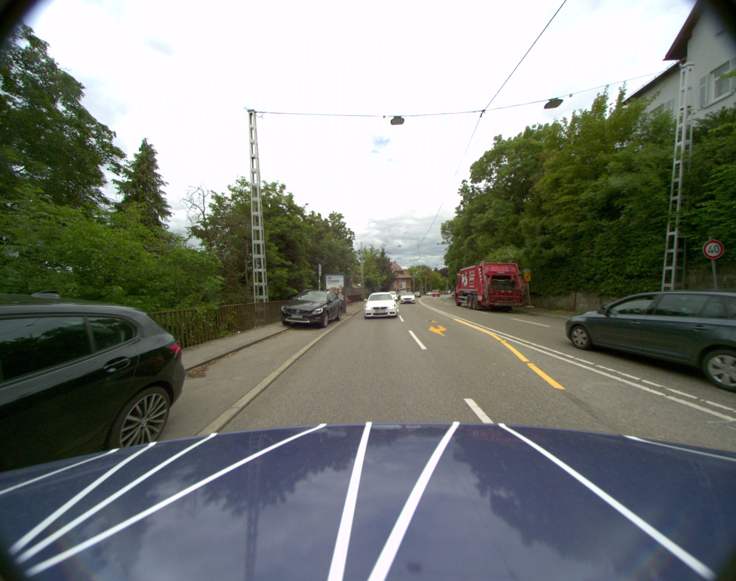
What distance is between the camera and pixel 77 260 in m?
6.44

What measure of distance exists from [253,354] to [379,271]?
41.6m

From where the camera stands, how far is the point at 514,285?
1735 centimetres

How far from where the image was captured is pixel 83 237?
7523 mm

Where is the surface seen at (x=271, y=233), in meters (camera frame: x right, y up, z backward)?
(-6.02, 3.63, -15.82)

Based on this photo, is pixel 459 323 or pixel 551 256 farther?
pixel 551 256

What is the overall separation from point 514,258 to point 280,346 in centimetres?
2043

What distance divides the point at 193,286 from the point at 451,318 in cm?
1191

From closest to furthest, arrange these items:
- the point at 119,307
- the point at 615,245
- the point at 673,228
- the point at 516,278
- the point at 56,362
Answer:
the point at 56,362
the point at 119,307
the point at 673,228
the point at 615,245
the point at 516,278

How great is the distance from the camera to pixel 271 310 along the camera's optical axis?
11.3 metres

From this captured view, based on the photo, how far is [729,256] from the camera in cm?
815

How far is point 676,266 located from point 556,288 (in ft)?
23.2

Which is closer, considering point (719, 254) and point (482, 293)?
point (719, 254)

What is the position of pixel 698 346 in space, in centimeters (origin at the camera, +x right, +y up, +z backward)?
(498, -80, -392)

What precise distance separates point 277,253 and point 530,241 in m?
17.3

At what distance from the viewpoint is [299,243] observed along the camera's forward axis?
2025 cm

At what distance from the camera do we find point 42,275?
6045mm

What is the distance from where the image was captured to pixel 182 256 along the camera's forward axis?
9230mm

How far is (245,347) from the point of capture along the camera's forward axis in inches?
281

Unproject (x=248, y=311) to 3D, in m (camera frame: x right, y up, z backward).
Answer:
(-4.40, -0.66, -9.44)

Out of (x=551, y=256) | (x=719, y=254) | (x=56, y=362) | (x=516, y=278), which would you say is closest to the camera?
(x=56, y=362)

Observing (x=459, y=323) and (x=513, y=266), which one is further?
(x=513, y=266)

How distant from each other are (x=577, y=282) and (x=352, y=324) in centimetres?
1304
